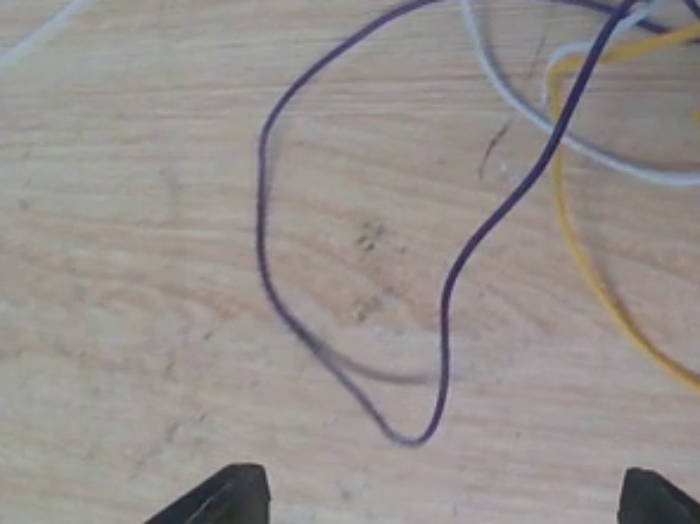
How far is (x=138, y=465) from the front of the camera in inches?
12.13

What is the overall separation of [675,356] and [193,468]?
156 millimetres

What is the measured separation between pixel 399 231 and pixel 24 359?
6.05 inches

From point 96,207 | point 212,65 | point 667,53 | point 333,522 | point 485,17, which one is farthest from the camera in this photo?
point 96,207

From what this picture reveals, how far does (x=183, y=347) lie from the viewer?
0.980 ft

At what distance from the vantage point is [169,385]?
11.88 inches

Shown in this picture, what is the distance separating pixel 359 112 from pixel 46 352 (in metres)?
0.143

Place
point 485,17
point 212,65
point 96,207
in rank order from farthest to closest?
point 96,207
point 212,65
point 485,17

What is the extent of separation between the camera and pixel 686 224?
0.217 m

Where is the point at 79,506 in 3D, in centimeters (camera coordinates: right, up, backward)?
(-9.1, -8.3, -32.2)

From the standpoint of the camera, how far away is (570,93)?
0.766ft

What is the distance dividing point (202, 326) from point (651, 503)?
193 millimetres

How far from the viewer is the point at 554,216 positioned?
0.235 metres

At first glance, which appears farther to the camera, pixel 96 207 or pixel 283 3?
pixel 96 207

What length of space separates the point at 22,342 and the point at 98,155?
72 mm

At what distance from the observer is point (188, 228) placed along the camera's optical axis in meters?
0.298

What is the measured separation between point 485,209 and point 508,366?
0.041 metres

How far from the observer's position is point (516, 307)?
23.9 cm

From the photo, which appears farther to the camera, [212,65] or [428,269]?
[212,65]

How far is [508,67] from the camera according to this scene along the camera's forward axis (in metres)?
0.242

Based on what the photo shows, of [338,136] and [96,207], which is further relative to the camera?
[96,207]

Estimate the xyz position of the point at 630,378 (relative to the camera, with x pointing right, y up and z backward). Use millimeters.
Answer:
(69, -28, -223)

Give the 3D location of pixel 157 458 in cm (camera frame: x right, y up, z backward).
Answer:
(-6.1, -6.4, -30.4)
